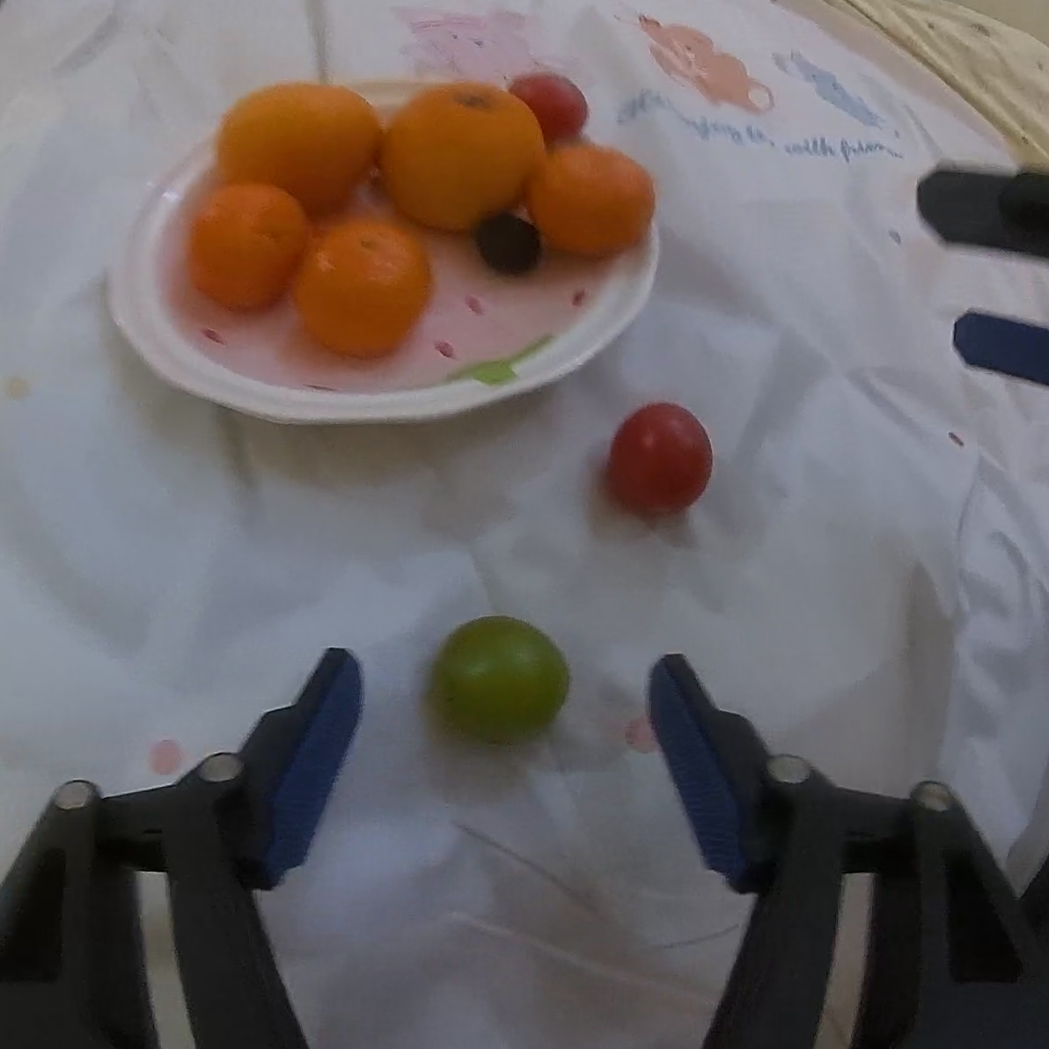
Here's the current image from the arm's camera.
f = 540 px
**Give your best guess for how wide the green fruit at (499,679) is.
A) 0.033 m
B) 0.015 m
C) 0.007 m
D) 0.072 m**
A)

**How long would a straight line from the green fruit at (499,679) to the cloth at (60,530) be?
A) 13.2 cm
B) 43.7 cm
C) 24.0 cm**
A)

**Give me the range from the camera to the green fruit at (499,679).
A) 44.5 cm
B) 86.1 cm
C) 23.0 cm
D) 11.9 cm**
D)

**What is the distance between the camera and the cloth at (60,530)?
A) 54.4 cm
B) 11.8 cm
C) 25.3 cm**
B)

